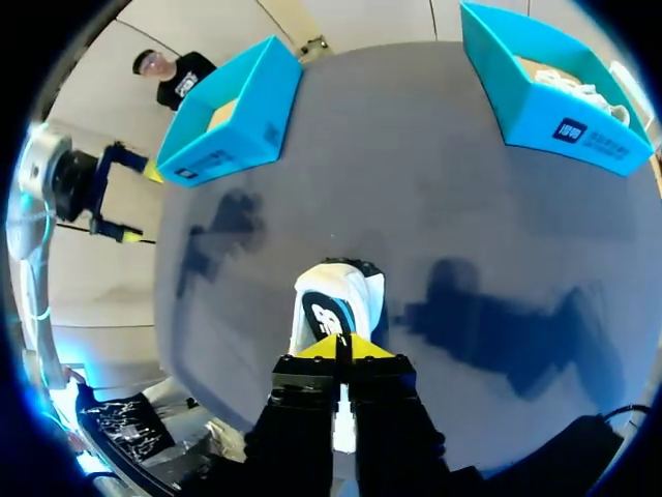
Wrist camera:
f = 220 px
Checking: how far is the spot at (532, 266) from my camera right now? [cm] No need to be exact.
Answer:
22
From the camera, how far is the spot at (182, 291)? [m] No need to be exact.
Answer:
0.47
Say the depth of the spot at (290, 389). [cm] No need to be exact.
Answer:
7
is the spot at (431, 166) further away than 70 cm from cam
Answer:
No
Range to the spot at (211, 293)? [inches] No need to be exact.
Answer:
16
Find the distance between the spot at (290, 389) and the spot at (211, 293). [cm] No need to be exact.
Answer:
45
